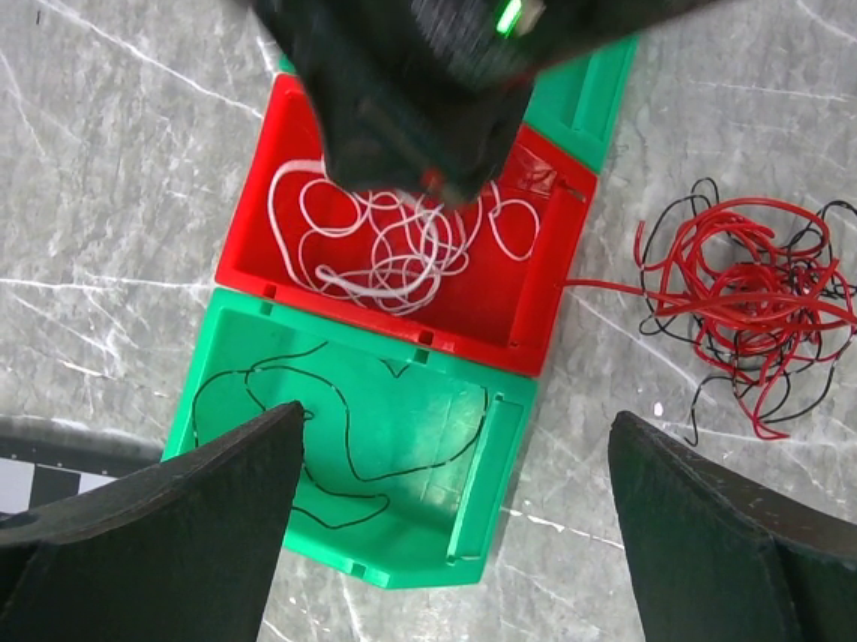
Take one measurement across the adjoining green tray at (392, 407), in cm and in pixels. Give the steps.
Physical size: about 18.3 cm
Edge pixels: (180, 401), (503, 497)
Size in pixels = sqrt((503 - 180)^2 + (497 - 401)^2) = 337 px
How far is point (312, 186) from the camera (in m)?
0.355
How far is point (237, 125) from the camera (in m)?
0.407
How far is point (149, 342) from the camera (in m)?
0.410
